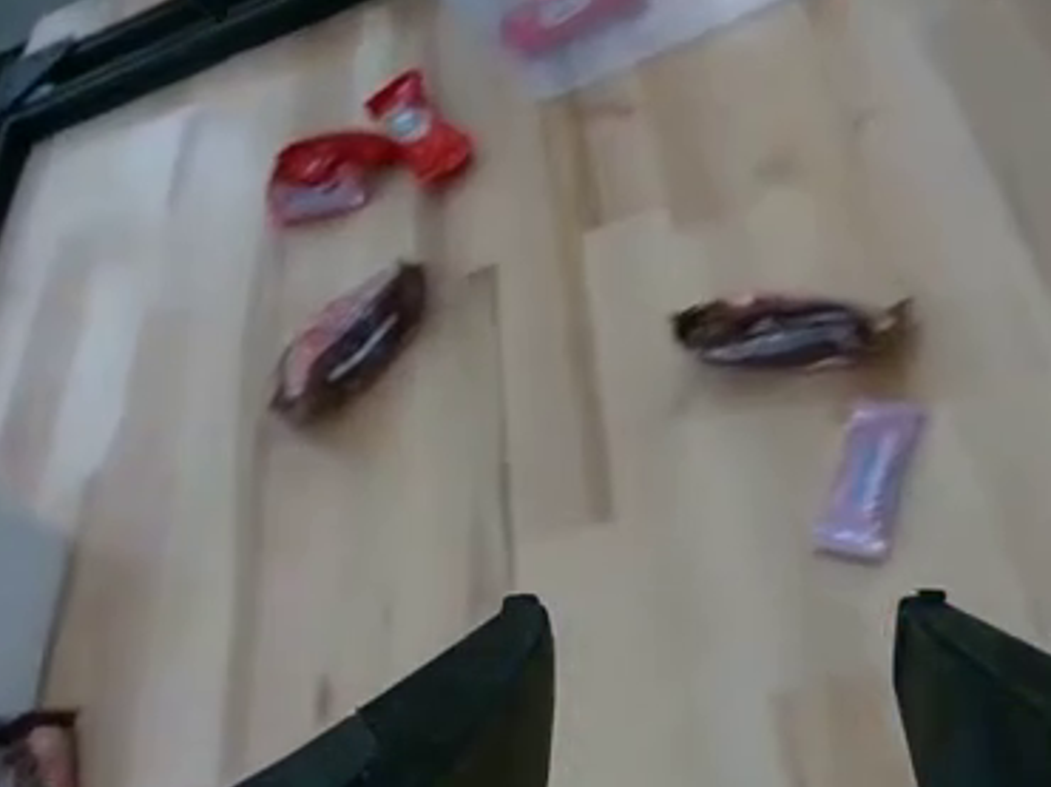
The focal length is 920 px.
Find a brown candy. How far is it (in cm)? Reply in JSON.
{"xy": [347, 342], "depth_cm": 41.6}
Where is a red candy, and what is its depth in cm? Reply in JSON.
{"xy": [438, 149], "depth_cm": 47.9}
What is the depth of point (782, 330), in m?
0.344
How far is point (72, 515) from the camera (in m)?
0.454
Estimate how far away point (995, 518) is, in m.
0.306
